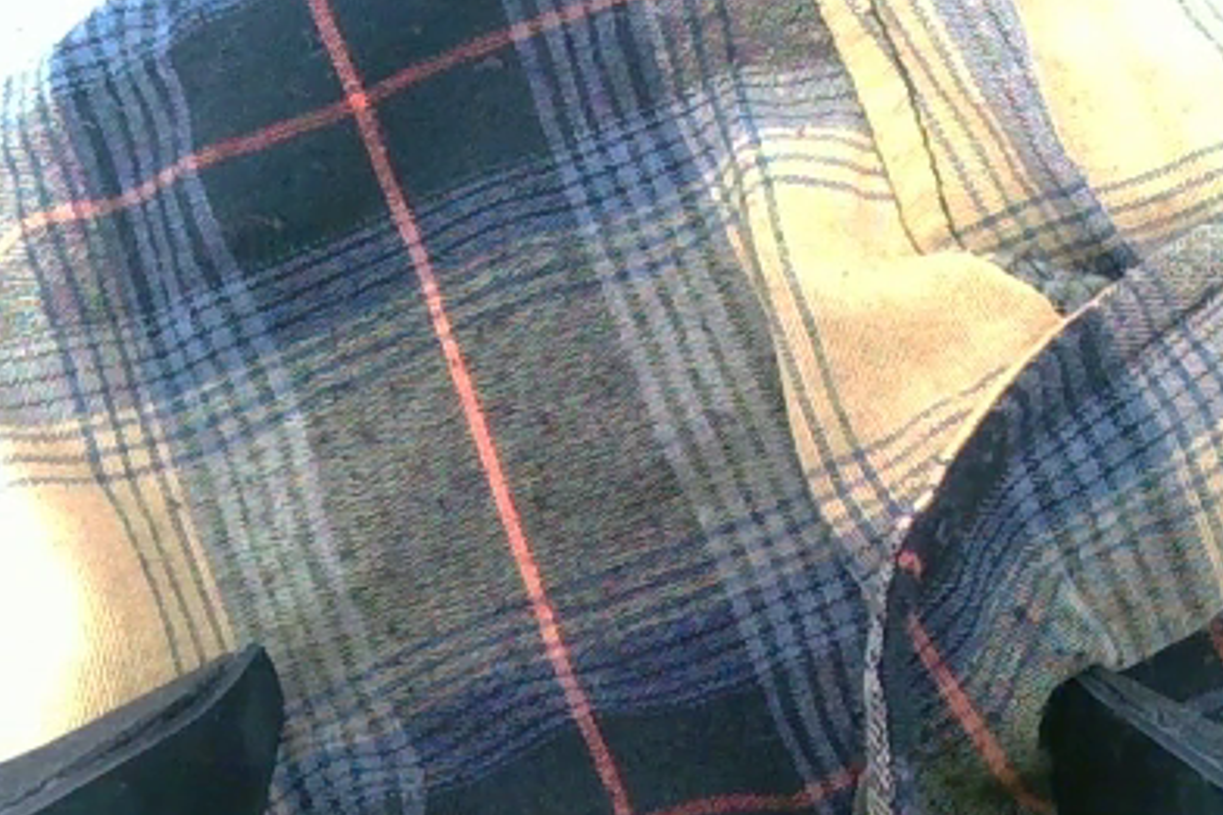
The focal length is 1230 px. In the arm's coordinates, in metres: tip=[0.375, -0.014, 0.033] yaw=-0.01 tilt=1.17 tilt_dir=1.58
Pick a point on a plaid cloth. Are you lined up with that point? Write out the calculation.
Plaid cloth: at (778, 273)
Going straight down, the gripper lands at: (656, 689)
Error right in the picture ~ 0.016 m
Error up in the picture ~ 0.047 m
Picture right, in the arm's axes = (cos(yaw), sin(yaw)) = (cos(-0.01), sin(-0.01)) = (1.000, -0.010)
Picture up, in the arm's axes = (-sin(yaw), cos(yaw)) = (0.010, 1.000)
Move = error right * picture right + error up * picture up = 0.016 * (1.000, -0.010) + 0.047 * (0.010, 1.000) = (0.016, 0.047) m
Goal = tip + move = (0.375, -0.014) + (0.016, 0.047) = (0.391, 0.033) m
Length of the move = sqrt(0.016**2 + 0.047**2) = 0.050 m
Lined up (within 0.02 m)? 0.050 >= 0.02, so no
